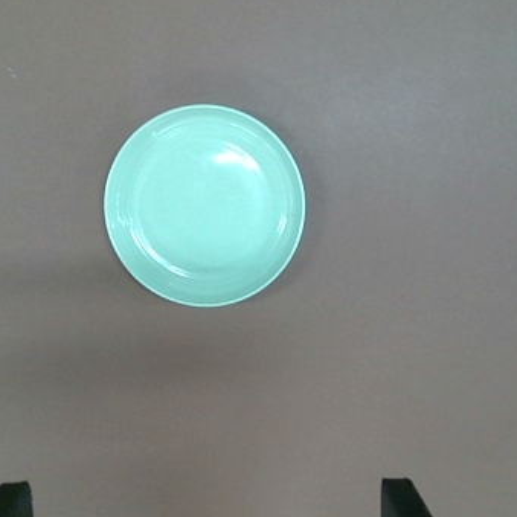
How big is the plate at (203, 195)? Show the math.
True size: about 19.7 cm
Edge pixels: (204, 105), (204, 305)
Size in the image = 305 - 105 = 200 px
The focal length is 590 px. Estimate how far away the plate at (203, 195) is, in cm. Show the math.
Depth = focal length * true size / size in the image = 590 * 19.7 / 200 = 58.1 cm
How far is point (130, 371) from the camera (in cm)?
63.8
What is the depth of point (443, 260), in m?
0.605
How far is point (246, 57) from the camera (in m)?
0.580
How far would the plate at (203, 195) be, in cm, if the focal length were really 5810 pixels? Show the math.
Depth = focal length * true size / size in the image = 5810 * 19.7 / 200 = 572.3 cm
